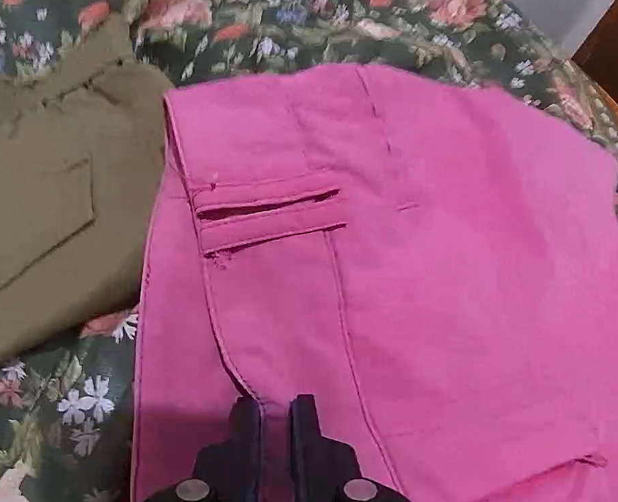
| pixel of the pink pants | 443,289 |
| pixel 562,193 depth from viewpoint (cm) | 19.7 |
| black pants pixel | black pants not found |
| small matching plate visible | no |
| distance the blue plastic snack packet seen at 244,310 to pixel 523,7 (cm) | not found |
